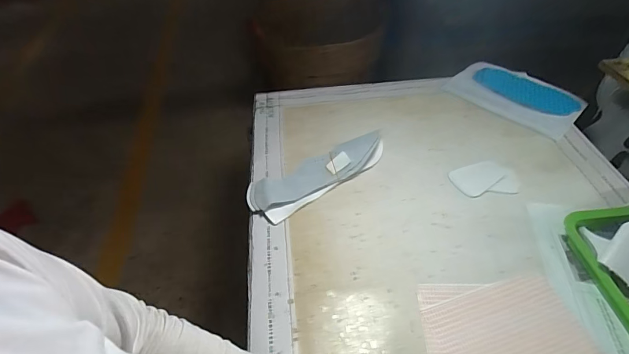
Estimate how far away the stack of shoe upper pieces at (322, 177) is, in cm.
71.6
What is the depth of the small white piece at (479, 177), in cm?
70.5
